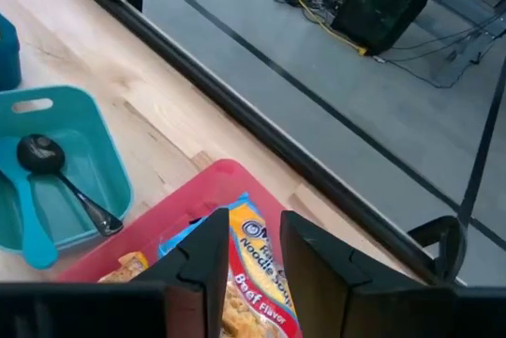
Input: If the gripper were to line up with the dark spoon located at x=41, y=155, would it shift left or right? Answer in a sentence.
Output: To reach the dark spoon located at x=41, y=155, the hand has to go left.
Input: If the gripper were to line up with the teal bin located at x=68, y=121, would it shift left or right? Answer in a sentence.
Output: To reach the teal bin located at x=68, y=121, the hand has to go left.
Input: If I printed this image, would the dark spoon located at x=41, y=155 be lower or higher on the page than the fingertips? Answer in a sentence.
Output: In the image, the dark spoon located at x=41, y=155 appears higher than the fingertips.
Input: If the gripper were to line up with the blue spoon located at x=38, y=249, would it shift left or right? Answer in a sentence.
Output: To reach the blue spoon located at x=38, y=249, the hand has to go left.
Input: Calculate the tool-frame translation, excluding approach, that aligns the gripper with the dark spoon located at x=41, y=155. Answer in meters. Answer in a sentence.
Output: The in-plane displacement from the gripper axis to the dark spoon located at x=41, y=155 amounts to 0.188 meters left and 0.032 meters down.
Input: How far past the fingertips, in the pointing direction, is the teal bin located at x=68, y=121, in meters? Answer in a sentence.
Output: Only counting the approach direction, the teal bin located at x=68, y=121 is forward of the fingertip plane by 0.223 meters.
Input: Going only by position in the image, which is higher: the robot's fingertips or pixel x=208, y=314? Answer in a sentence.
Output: The robot's fingertips are higher in the image.
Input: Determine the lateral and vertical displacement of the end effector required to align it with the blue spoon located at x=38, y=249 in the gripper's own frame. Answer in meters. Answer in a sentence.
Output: Aligning the claw with the blue spoon located at x=38, y=249 in the gripper's frame takes 0.135 meters left and 0.062 meters down.
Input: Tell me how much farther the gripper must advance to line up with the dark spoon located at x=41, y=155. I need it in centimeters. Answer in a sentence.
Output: The forward offset of the dark spoon located at x=41, y=155 from the gripper's fingertips along the gripper's axis is 17.7 centimeters.
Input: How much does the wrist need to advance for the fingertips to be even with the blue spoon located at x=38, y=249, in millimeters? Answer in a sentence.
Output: To be level with the blue spoon located at x=38, y=249, the gripper must still advance 71 millimeters.
